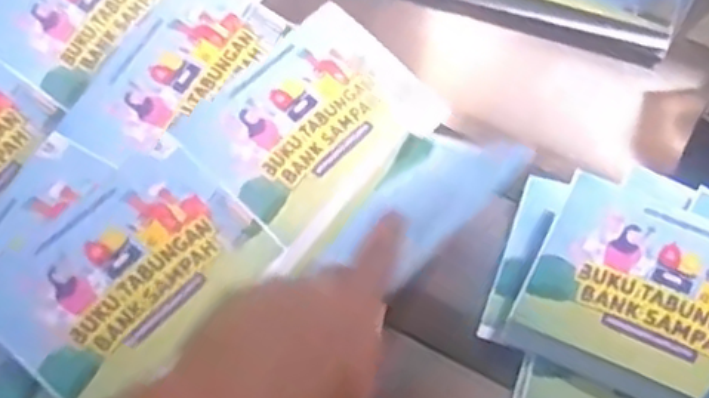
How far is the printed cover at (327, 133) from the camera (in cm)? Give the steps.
Edge pixels: (236, 197), (398, 59)
True size ≈ 14.2 cm
Apparent size = √((398 - 236)² + (197 - 59)²) = 213 px
Focal length ≈ 880 px
Depth = focal length · true size / apparent size = 880 · 14.2 / 213 = 58.7 cm
